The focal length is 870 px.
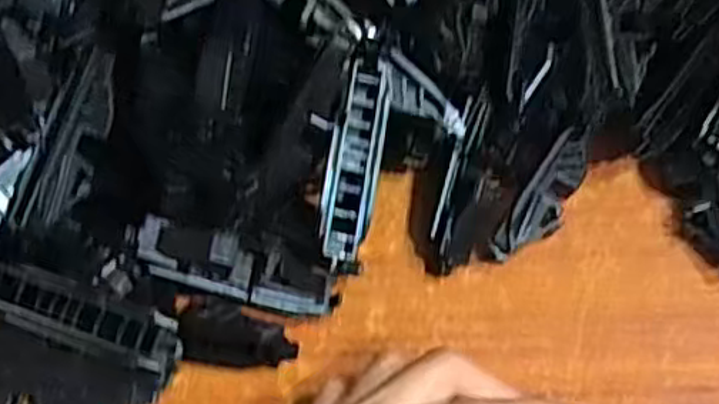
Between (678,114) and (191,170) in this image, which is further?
(678,114)

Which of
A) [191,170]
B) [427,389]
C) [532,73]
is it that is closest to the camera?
[427,389]

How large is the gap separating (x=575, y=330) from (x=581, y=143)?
0.08 m

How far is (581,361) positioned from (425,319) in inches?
2.32

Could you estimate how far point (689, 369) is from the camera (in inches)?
12.76

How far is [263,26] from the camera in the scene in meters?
0.33

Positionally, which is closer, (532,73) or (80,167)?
(80,167)

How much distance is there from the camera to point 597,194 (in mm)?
364

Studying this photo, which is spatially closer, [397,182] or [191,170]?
[191,170]

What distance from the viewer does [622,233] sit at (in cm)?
35.4

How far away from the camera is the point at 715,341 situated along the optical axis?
1.084 feet

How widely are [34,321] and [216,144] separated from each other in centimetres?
8.6

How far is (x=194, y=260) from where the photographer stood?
306mm

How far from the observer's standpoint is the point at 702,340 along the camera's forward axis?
0.33 meters

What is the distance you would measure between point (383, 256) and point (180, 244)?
0.08 metres

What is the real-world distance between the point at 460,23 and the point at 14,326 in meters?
0.20

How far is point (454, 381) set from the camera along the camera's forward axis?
280 mm

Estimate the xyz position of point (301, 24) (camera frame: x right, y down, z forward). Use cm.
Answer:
(-2.2, -6.7, 32.6)

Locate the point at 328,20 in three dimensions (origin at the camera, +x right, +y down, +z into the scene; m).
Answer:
(-0.011, -0.068, 0.324)

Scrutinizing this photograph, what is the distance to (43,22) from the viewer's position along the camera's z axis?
323 millimetres

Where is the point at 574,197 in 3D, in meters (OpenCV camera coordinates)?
(0.089, -0.002, 0.364)

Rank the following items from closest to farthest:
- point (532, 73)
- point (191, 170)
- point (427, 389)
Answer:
1. point (427, 389)
2. point (191, 170)
3. point (532, 73)

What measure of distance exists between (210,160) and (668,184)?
19.2 centimetres
